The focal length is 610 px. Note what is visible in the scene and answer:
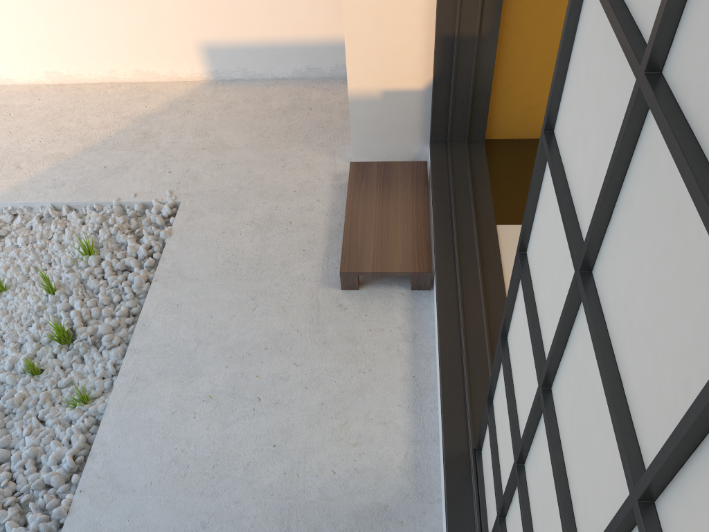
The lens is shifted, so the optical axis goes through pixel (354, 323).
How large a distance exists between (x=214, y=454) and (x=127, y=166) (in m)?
1.73

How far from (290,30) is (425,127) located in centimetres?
108

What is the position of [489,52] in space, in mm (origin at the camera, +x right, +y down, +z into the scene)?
(541, -1084, 2441)

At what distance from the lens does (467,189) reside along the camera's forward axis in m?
2.54

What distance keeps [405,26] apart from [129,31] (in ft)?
5.70

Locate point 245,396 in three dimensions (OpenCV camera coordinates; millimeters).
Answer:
(-377, 252, 2116)

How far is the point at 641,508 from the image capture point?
57 cm

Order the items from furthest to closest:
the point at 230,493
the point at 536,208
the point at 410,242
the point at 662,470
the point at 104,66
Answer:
the point at 104,66
the point at 410,242
the point at 230,493
the point at 536,208
the point at 662,470

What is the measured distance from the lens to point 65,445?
6.75ft

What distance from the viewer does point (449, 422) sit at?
1851 millimetres

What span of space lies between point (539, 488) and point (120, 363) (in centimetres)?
173

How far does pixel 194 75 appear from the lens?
11.5 feet

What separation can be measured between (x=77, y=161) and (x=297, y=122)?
1.13 metres

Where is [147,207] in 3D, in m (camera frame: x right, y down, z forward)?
(-0.97, -0.55, 2.87)

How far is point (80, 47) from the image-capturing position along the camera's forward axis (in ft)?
11.2

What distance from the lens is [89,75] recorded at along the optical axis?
3537mm

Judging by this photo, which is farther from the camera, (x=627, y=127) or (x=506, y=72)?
(x=506, y=72)

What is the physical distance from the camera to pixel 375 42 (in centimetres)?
247

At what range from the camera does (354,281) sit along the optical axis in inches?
93.4

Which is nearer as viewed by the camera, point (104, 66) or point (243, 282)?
point (243, 282)

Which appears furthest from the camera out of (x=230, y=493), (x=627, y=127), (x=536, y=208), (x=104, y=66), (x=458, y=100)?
(x=104, y=66)

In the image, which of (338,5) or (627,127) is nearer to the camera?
(627,127)

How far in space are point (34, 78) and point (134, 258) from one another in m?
1.78
